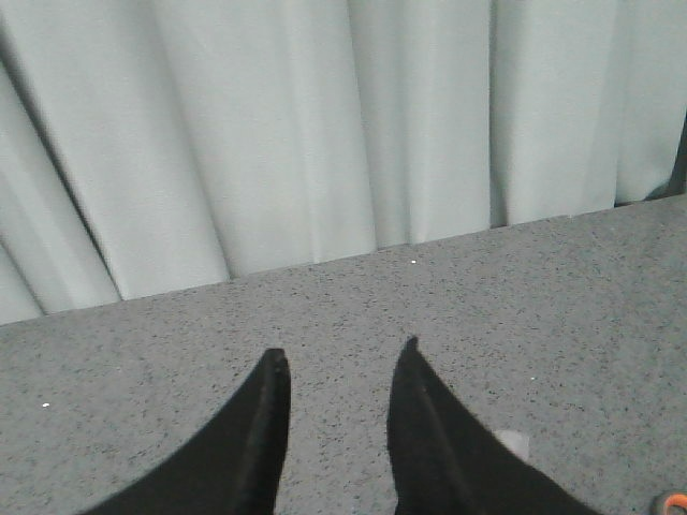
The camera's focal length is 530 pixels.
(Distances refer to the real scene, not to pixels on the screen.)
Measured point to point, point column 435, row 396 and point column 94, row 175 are 0.423 meters apart.
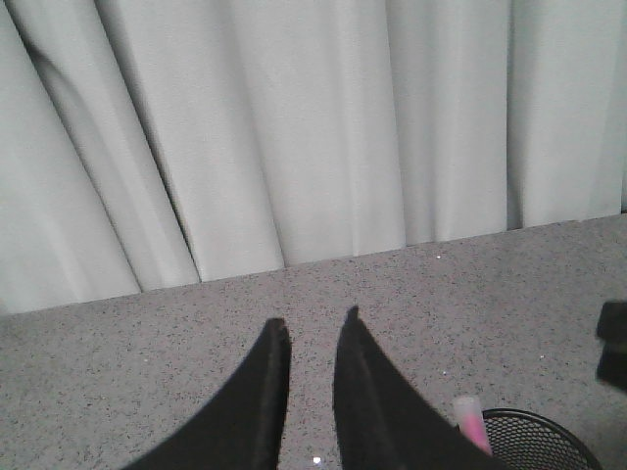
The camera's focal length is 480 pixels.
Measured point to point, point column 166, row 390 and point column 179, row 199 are 0.198 meters apart.
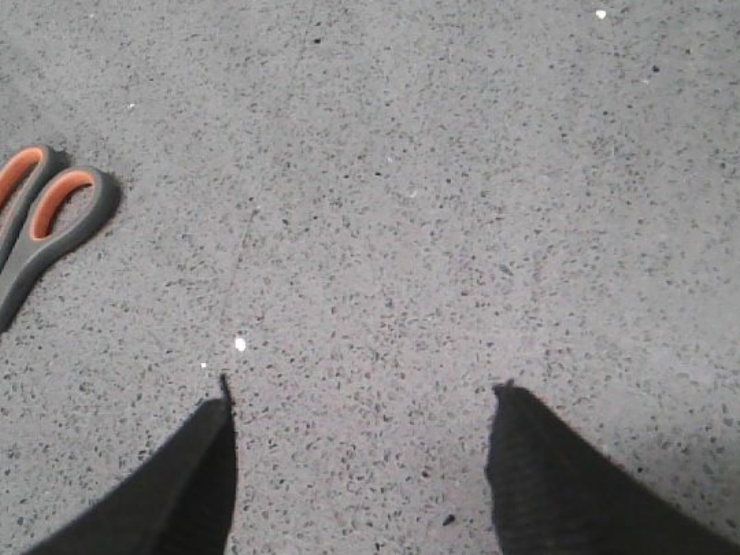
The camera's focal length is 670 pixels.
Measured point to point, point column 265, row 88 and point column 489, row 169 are 0.138 meters apart.
